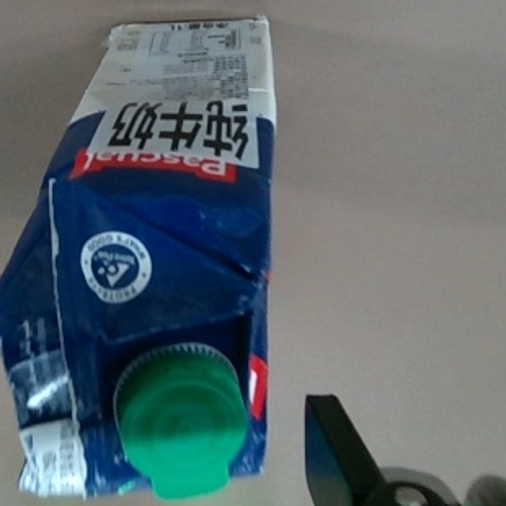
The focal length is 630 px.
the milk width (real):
6.1 cm
